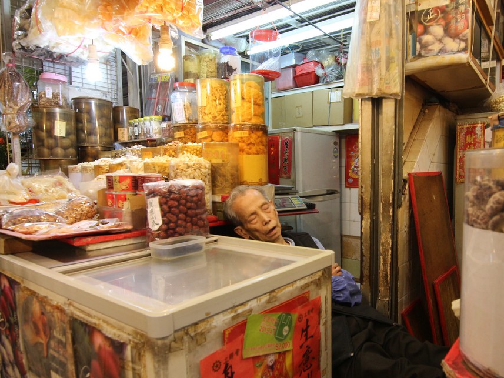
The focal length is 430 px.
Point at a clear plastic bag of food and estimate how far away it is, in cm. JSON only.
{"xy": [12, 97], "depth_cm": 183.7}
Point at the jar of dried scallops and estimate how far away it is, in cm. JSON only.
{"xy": [251, 152], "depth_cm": 154.8}
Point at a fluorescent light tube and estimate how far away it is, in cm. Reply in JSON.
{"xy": [284, 12], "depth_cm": 231.3}
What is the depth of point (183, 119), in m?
1.69
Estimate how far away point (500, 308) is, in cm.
62.6
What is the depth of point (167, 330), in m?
0.70
